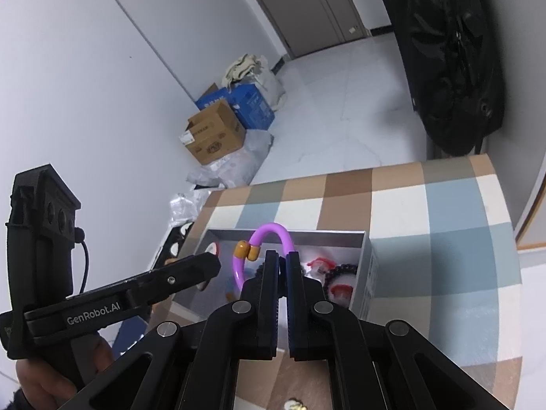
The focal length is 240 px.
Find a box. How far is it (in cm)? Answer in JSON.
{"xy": [213, 134], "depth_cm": 111.0}
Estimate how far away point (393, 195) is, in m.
0.252
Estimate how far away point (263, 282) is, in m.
0.095
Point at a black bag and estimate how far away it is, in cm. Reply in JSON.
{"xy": [443, 27], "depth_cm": 21.6}
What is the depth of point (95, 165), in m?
0.799
